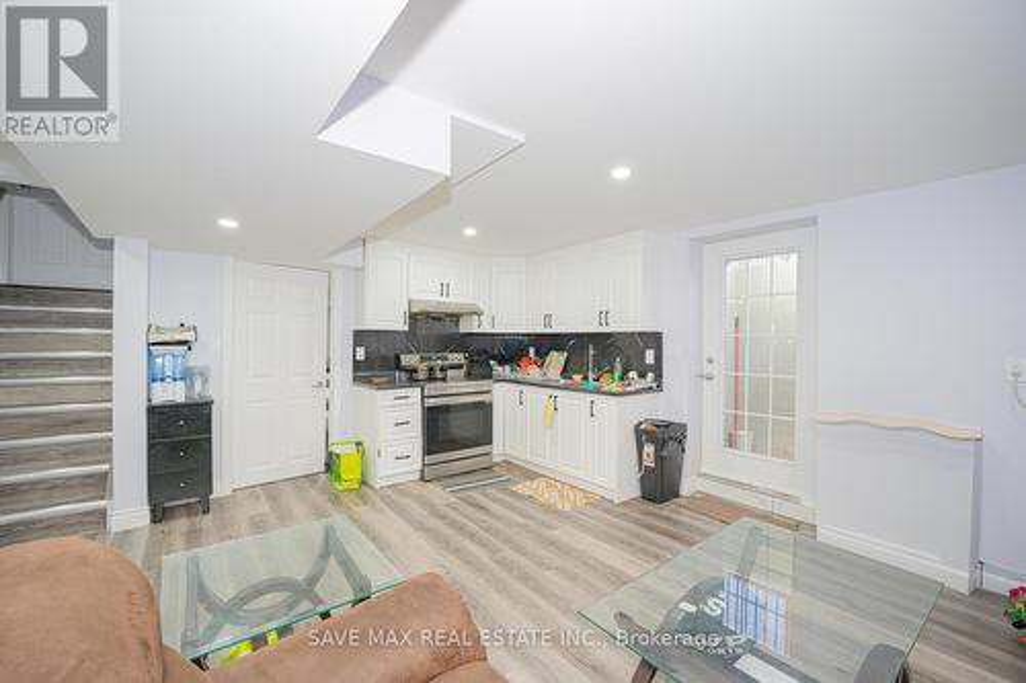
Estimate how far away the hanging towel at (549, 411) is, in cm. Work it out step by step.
Edge pixels: (550, 394), (550, 427)
True span ≈ 32.0 cm
Span in pixels = 427 - 394 = 33 px
Focal length ≈ 430 px
Depth = focal length * true span / span in pixels = 430 * 32.0 / 33 = 417.0 cm
